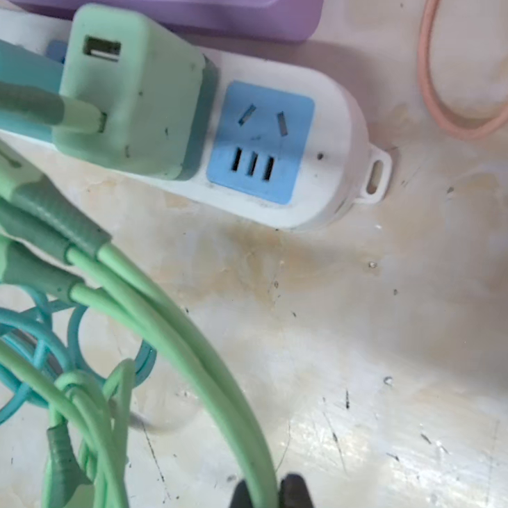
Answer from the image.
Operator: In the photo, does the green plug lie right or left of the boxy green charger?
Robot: Left
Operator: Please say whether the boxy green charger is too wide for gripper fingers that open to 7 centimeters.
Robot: No
